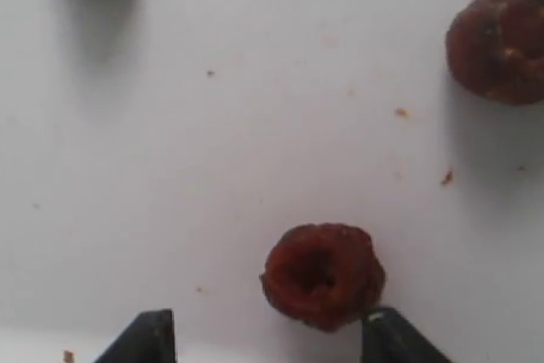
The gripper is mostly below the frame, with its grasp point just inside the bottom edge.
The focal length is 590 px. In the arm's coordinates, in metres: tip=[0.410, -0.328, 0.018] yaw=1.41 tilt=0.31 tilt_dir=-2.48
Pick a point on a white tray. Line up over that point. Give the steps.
White tray: at (131, 180)
Spot straight below the gripper: (284, 323)
Offset right in the image ≈ -0.047 m
Offset up in the image ≈ 0.029 m
Image right, in the arm's axes = (cos(yaw), sin(yaw)) = (cos(1.41), sin(1.41)) = (0.160, 0.987)
Image up, in the arm's axes = (-sin(yaw), cos(yaw)) = (-0.987, 0.160)
Move = offset right * image right + offset up * image up = -0.047 * (0.160, 0.987) + 0.029 * (-0.987, 0.160) = (-0.036, -0.042) m
Target = tip + move = (0.410, -0.328) + (-0.036, -0.042) = (0.374, -0.370) m
Distance to move = sqrt((-0.036)^2 + (-0.042)^2) = 0.055 m
Already lined up (within 0.02 m)? 0.055 >= 0.02, so no
